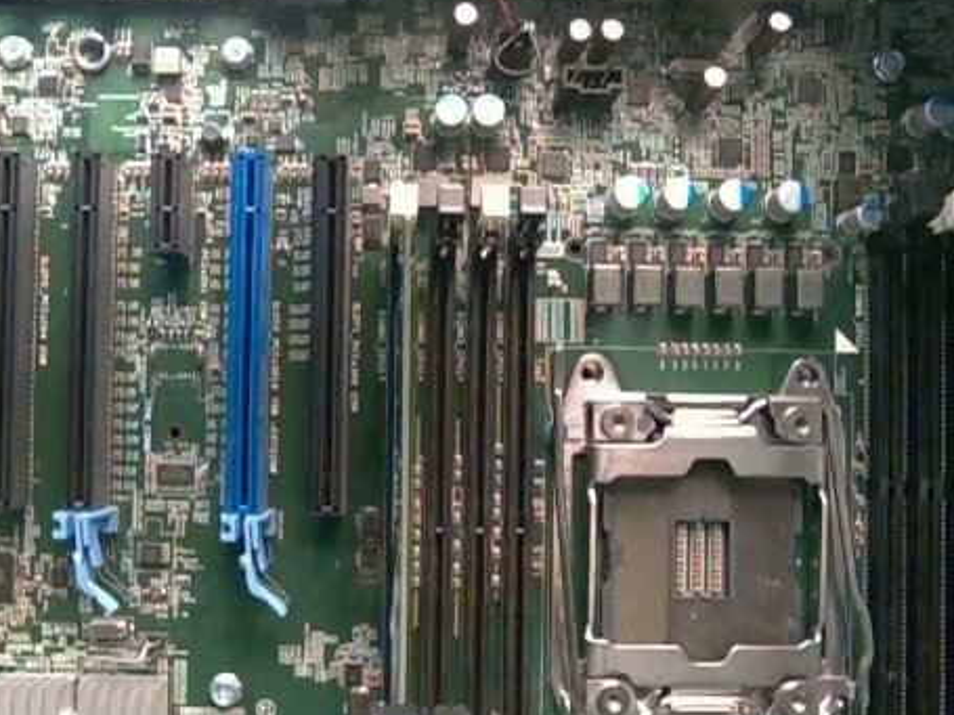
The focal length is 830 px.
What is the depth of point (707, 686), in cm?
20.8
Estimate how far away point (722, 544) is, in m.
0.21
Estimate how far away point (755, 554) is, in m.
0.21
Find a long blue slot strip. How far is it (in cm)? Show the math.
Pixel: (248, 518)
Endpoints: (236, 156), (254, 596)
Size in pixels = √((254 - 236)² + (596 - 156)²) = 440 px
True size ≈ 10.8 cm
Distance from the camera = focal length × true size / size in pixels = 830 × 10.8 / 440 = 20.4 cm
